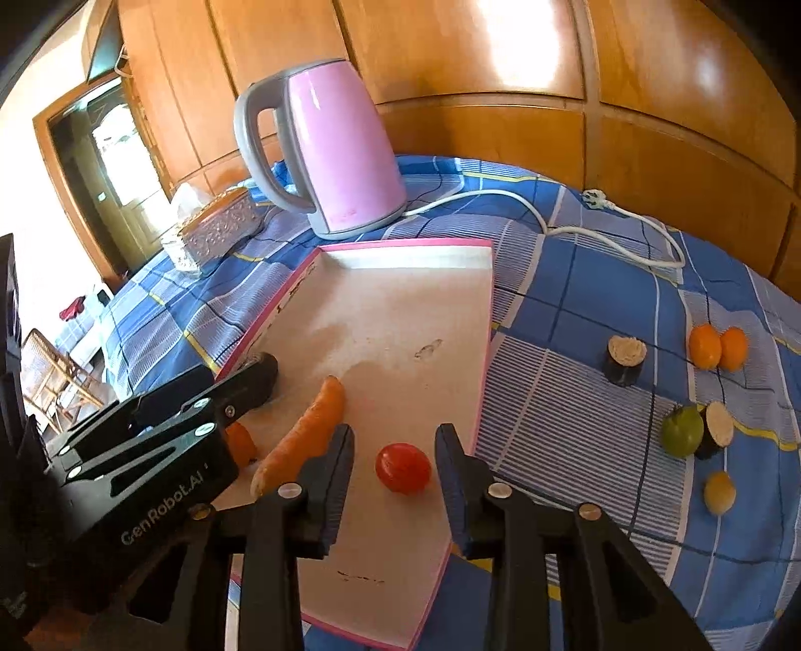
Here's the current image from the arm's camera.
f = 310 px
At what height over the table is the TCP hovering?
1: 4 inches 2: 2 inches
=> 2
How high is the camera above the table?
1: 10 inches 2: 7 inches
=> 2
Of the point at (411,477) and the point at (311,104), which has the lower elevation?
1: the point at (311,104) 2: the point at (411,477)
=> 2
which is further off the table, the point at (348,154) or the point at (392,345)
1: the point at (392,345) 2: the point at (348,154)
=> 2
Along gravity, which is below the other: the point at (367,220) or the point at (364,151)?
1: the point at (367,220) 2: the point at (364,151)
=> 1
